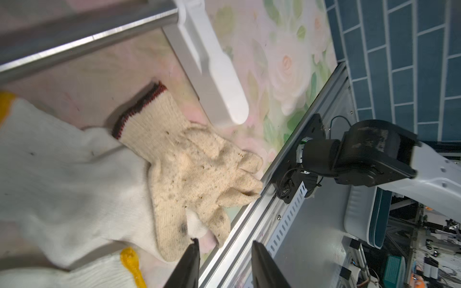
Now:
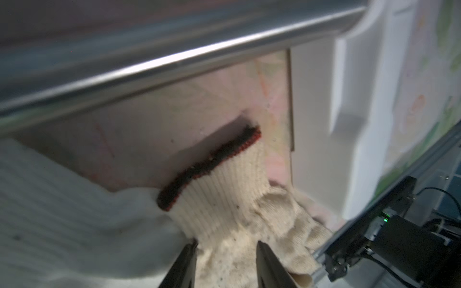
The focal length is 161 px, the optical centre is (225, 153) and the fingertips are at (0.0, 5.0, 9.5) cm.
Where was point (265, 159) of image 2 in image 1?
[180, 106]
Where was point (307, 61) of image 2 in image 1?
[177, 42]
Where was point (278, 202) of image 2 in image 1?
[198, 130]
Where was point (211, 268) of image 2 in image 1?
[163, 173]
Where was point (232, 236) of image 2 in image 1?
[172, 152]
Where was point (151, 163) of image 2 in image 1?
[103, 113]
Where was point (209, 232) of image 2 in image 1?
[153, 147]
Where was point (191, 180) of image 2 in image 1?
[128, 116]
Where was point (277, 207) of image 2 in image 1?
[197, 132]
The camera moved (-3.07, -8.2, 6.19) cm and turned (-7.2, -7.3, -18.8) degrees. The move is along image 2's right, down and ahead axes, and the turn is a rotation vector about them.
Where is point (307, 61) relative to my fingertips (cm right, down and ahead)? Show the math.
Same point in image 1: (177, 42)
Lens distortion: small
With the camera's turn undone = (177, 42) rotated by (7.2, 7.3, 18.8) degrees = (239, 4)
Shift in x = 239 - 307 = -68 px
Pixels from centre = 239 - 225 = 14 px
Depth = (focal length × move right - pixels from centre × move ahead) / shift = (161 × (-3.07) - 14 × 6.19) / (-68) = (-494.27 - 86.66) / (-68) = -580.93 / (-68) = 8.5 cm
Right of the camera ≈ 4.4 cm
Down from the camera ≈ -4.6 cm
From the fingertips = (right, down, depth) - fingertips = (4.4, -4.6, 8.5) - (0.0, 5.0, 9.5) = (4.4, -9.6, -1.0) cm
Between the fingers? no
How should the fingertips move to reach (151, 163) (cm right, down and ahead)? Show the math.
Same point in image 1: (103, 113)
Lens distortion: small
With the camera's turn undone = (103, 113) rotated by (7.2, 7.3, 18.8) degrees = (148, 61)
Shift in y = 61 - 163 = -102 px
Pixels from centre = 61 - 153 = -92 px
Depth = (focal length × move down - pixels from centre × move ahead) / shift = (161 × (-8.2) - (-92) × 6.19) / (-102) = (-1320.2 - (-569.48)) / (-102) = -750.72 / (-102) = 7.4 cm
Right of the camera = (x - centre x) × depth / focal length = (151 - 225) × 7.4 / 161 = -3.4 cm
Down from the camera = (y - centre y) × depth / focal length = (163 - 153) × 7.4 / 161 = 0.5 cm
From the fingertips = (right, down, depth) - fingertips = (-3.4, 0.5, 7.4) - (0.0, 5.0, 9.5) = (-3.4, -4.5, -2.1) cm
Between the fingers? no
